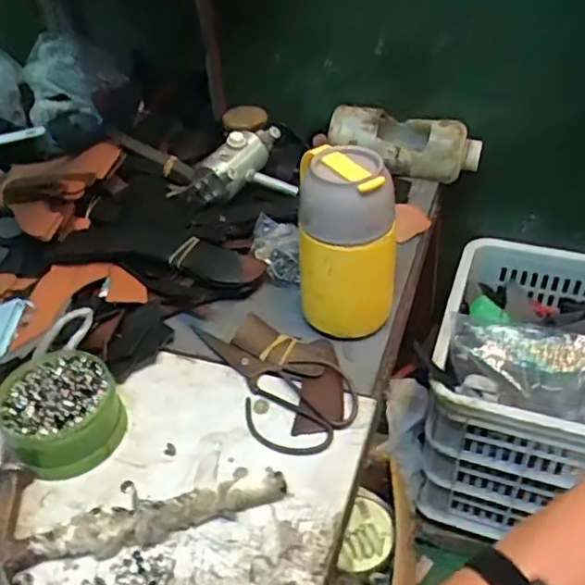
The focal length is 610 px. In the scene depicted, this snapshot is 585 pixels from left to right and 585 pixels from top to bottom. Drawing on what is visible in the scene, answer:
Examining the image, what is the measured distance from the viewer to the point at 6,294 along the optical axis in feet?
2.36

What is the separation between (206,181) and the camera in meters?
0.78

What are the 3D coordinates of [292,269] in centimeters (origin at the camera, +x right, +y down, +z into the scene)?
(0.1, -2.7, 71.8)

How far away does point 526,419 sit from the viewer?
747mm

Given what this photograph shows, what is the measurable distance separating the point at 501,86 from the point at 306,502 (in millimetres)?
649

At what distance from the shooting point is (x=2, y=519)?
1.610 ft

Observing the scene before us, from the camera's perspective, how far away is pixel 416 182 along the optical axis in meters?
0.89

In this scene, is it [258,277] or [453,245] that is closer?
[258,277]

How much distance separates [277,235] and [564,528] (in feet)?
1.51

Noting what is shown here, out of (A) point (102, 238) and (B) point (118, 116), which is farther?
(B) point (118, 116)

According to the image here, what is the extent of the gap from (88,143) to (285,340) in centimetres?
53.7

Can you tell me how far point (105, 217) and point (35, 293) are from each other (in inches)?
4.92

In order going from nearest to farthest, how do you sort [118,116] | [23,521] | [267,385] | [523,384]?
[23,521]
[267,385]
[523,384]
[118,116]

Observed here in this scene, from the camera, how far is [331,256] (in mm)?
577

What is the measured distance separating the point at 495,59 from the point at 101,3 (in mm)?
619

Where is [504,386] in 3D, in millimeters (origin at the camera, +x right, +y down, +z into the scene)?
(273, 121, 786)

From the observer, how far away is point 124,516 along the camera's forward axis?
1.631ft

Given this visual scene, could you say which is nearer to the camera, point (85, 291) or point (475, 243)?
point (85, 291)

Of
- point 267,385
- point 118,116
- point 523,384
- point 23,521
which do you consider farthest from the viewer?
point 118,116

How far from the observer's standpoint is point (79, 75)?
944 mm

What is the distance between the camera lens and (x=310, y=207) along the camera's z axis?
0.57 m

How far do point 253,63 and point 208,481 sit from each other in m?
0.71

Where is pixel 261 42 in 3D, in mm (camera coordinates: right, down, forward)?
(-48, -385, 939)
